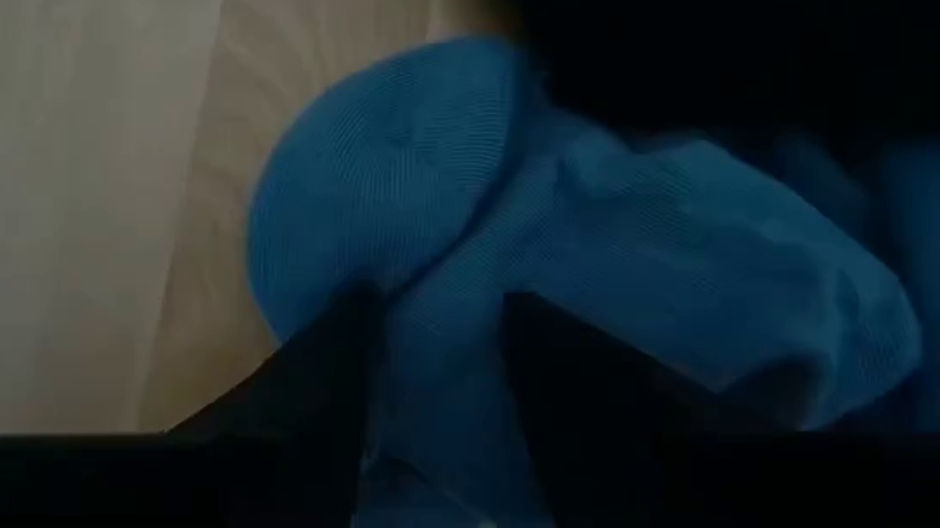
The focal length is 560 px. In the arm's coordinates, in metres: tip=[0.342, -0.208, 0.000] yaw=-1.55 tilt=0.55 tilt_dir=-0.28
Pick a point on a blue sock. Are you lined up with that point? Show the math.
Blue sock: pixel (402, 199)
Spot straight below the gripper: (442, 320)
Gap right in the picture: about -0.012 m
Gap up in the picture: about 0.019 m
Picture right, in the arm's axes = (cos(yaw), sin(yaw)) = (cos(-1.55), sin(-1.55)) = (0.021, -1.000)
Picture up, in the arm's axes = (-sin(yaw), cos(yaw)) = (1.000, 0.021)
Move = gap right * picture right + gap up * picture up = -0.012 * (0.021, -1.000) + 0.019 * (1.000, 0.021) = (0.019, 0.012) m
Target = tip + move = (0.342, -0.208) + (0.019, 0.012) = (0.361, -0.196) m
Length of the move = sqrt(0.019^2 + 0.012^2) = 0.022 m
Lined up (within 0.02 m)? 0.022 >= 0.02, so no
